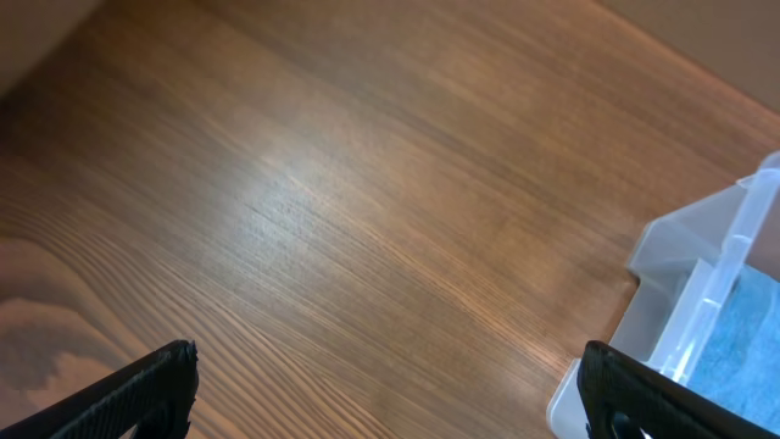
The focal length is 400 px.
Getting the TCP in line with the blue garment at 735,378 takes 10.4 inches to the right and 6.6 inches down.
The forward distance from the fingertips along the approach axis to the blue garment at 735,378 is 5.7 inches.
